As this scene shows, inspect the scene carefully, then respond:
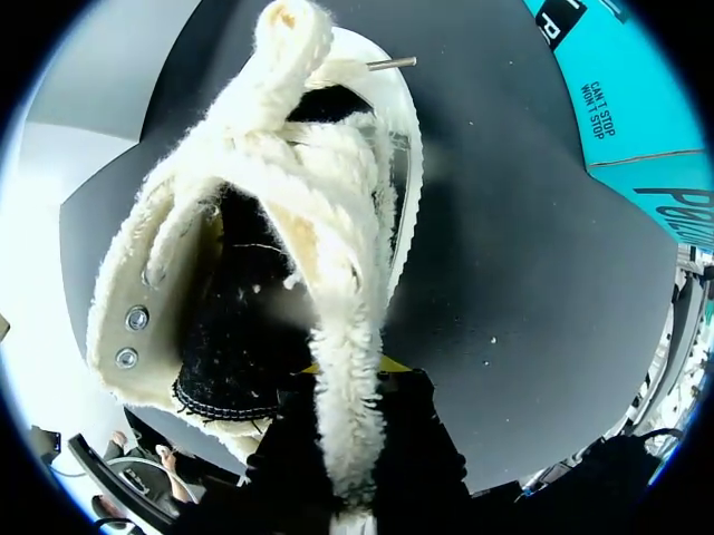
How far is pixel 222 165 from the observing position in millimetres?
45

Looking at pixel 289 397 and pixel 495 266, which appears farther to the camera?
pixel 495 266

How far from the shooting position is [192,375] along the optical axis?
6.6 cm

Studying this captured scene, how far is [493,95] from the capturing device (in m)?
0.102

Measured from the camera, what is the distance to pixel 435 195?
11.6cm

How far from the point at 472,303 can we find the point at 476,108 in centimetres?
11.8

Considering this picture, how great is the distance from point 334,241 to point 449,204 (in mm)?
89

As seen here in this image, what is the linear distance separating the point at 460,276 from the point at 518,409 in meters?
0.139

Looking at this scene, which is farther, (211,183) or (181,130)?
(181,130)

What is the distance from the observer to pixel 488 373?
130 mm

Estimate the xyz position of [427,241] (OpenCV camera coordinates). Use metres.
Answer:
(0.037, -0.012, 0.120)

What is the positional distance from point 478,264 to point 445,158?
0.061 meters

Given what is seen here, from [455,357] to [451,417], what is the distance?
5.7 cm

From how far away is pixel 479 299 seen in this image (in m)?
0.123

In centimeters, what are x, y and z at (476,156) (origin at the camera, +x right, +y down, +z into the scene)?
(6.7, -6.1, 11.1)

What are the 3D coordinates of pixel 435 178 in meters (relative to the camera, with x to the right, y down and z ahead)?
(0.041, -0.046, 0.115)

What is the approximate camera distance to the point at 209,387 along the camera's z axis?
0.065 meters

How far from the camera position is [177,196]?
0.156 feet

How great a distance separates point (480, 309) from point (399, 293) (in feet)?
0.166

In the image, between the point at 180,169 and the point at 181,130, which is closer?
the point at 180,169

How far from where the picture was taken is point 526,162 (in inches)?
4.24
